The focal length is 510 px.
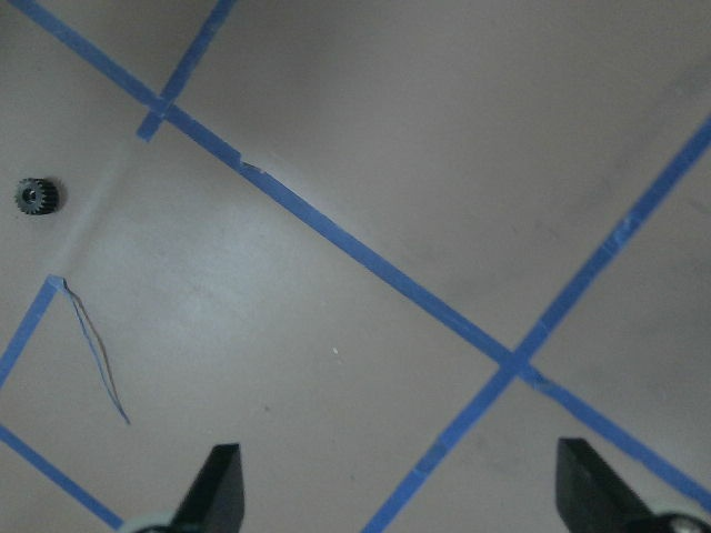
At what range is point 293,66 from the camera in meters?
0.278

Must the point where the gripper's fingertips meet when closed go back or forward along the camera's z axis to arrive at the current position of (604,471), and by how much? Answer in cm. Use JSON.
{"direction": "back", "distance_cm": 3.6}

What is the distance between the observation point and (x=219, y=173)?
11.48 inches

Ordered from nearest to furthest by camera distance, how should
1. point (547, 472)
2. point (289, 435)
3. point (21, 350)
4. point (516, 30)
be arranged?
point (516, 30) < point (547, 472) < point (289, 435) < point (21, 350)

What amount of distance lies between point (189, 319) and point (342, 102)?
0.506 ft

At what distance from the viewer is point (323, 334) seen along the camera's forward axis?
29.5 centimetres

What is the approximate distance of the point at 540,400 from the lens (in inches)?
11.04

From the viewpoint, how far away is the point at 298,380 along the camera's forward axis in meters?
0.301

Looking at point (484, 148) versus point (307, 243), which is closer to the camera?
point (484, 148)

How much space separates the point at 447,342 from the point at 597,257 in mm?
90

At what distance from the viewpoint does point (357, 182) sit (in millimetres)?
281

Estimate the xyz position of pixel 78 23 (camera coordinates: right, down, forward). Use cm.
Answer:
(-16.3, -13.8, 29.3)

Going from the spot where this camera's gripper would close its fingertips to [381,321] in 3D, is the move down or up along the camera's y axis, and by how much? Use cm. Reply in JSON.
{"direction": "up", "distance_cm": 2.7}

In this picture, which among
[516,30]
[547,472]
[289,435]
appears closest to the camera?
[516,30]

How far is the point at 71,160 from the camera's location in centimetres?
30.4

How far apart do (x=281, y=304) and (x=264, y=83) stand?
123mm

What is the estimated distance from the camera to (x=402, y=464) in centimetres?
29.8

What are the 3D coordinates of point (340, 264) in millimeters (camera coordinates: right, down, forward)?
(-12, 1, 288)

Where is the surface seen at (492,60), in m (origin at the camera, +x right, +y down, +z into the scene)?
(0.067, -0.104, 0.262)

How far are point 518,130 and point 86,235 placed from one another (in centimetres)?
25.6

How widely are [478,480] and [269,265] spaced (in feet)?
0.560

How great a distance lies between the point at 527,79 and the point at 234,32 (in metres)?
0.158

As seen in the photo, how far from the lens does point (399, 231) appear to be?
11.04 inches

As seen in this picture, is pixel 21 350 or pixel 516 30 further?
pixel 21 350

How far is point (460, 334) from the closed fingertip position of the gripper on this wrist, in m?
0.132

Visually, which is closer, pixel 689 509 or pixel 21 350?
pixel 689 509

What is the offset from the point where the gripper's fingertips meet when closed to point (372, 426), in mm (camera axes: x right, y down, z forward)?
(-5, 35, 138)
